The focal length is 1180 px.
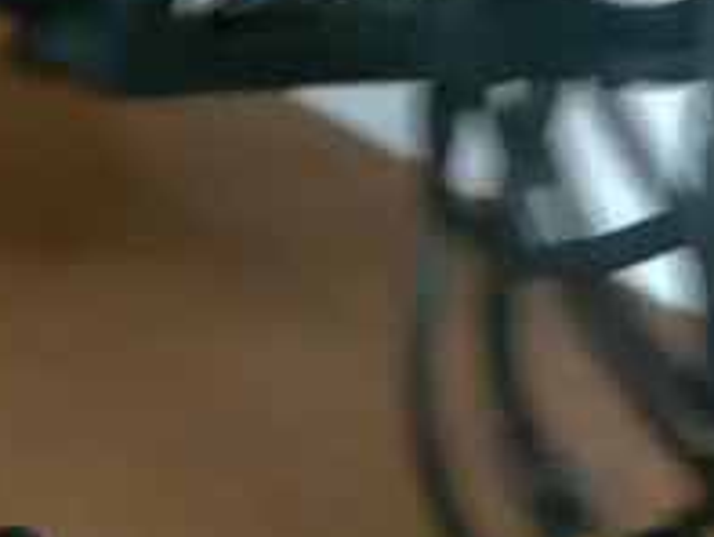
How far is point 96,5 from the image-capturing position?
179 mm

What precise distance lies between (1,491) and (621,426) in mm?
316

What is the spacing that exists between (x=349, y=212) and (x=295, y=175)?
6.5 centimetres

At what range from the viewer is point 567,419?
0.663 m

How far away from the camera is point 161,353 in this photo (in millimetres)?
721

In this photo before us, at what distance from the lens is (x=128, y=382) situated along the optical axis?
0.700m

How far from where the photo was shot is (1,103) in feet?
3.208

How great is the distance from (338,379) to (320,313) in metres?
0.063

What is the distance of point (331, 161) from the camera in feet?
2.983

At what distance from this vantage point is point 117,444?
657 millimetres

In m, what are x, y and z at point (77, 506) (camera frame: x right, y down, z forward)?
(-0.128, 0.113, 0.620)

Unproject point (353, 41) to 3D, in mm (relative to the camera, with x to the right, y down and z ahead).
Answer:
(0, -37, 196)

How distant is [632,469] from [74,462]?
28.5 cm

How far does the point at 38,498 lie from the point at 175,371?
0.108m

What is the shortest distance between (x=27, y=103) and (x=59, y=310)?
280mm

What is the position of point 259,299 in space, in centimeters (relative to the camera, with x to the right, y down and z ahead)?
(-5.6, 1.8, 76.5)

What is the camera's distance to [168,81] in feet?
0.620

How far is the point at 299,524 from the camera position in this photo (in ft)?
1.986
